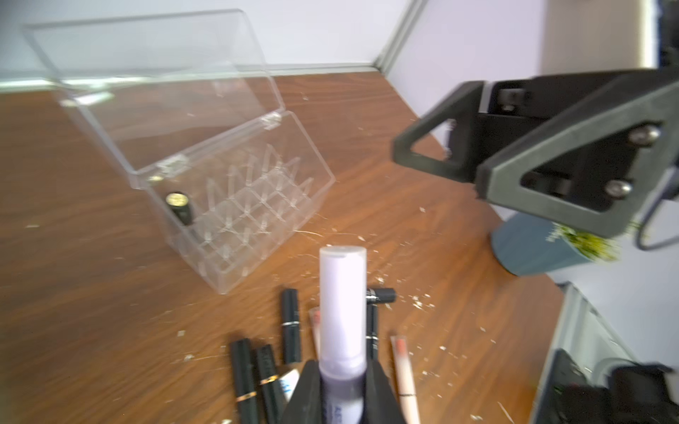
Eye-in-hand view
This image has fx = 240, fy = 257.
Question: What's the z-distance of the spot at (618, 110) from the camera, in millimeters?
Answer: Approximately 91 millimeters.

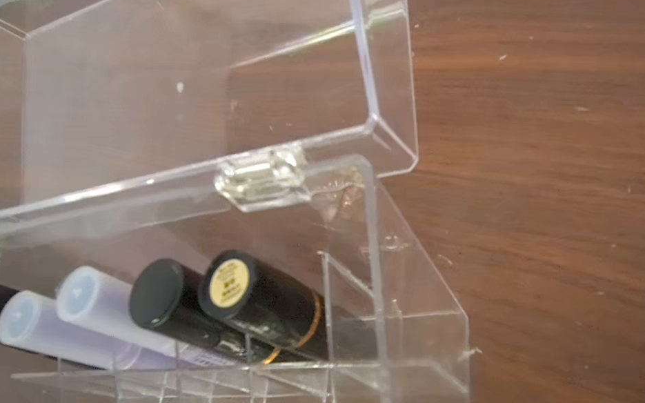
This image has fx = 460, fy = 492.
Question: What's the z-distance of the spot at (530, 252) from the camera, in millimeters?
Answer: Approximately 178 millimeters.

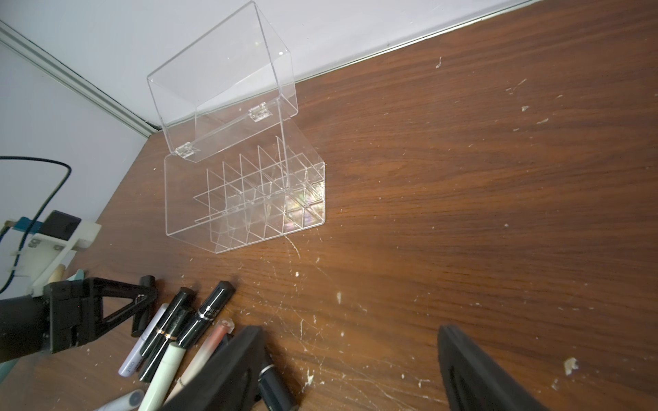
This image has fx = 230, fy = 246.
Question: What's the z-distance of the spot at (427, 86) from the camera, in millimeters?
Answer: Approximately 303 millimeters.

